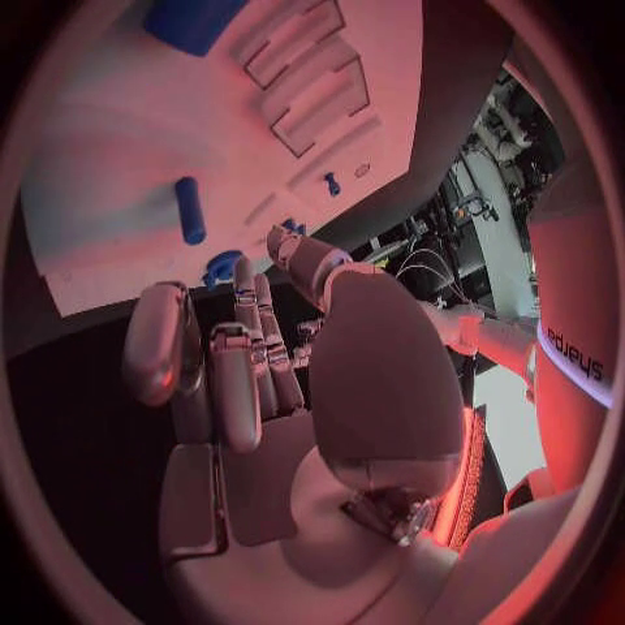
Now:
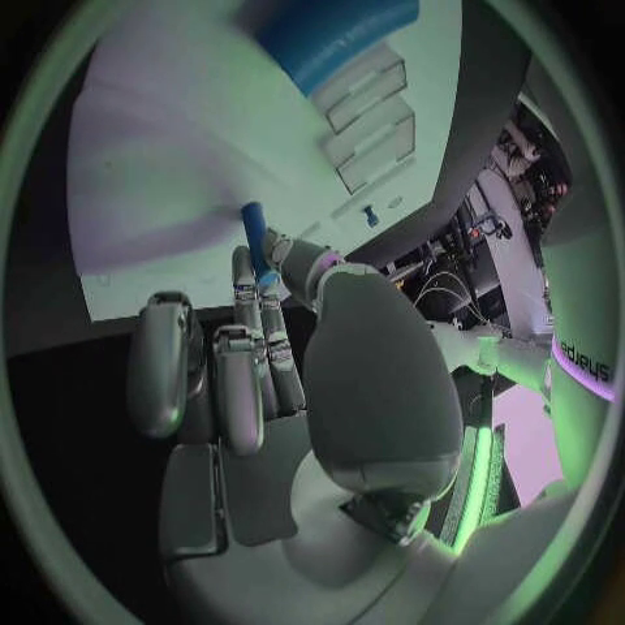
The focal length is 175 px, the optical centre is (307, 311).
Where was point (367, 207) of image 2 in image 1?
[327, 175]
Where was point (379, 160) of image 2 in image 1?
[326, 117]
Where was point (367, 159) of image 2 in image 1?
[310, 116]
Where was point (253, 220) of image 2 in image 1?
[188, 196]
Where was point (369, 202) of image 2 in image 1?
[328, 169]
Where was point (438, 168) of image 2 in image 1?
[410, 133]
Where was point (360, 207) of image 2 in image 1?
[318, 175]
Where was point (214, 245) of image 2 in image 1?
[162, 227]
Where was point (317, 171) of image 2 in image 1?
[257, 136]
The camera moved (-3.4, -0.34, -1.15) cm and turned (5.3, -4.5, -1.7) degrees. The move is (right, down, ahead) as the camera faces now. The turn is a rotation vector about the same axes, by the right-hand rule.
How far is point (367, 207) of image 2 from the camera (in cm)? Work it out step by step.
Match in image 1: (327, 175)
Lens distortion: too large to triangulate
Estimated depth ≈ 19.7 cm
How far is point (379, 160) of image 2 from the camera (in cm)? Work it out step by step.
Match in image 1: (326, 117)
Lens distortion: too large to triangulate
Estimated depth ≈ 11.6 cm
